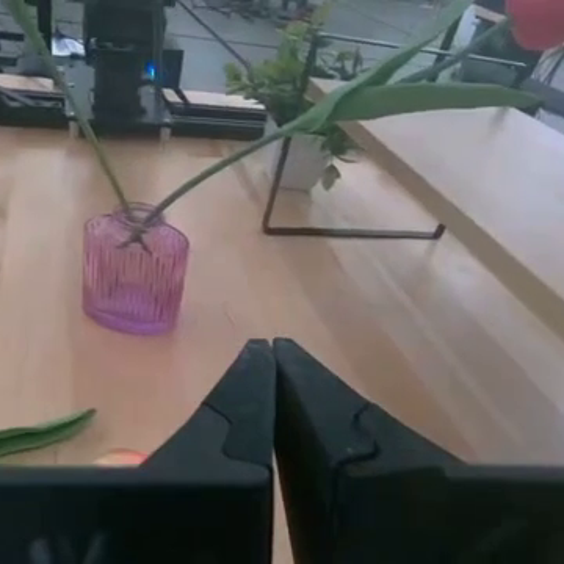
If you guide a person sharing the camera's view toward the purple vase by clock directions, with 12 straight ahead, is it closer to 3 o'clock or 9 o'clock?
9 o'clock
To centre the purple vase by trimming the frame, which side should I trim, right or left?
right
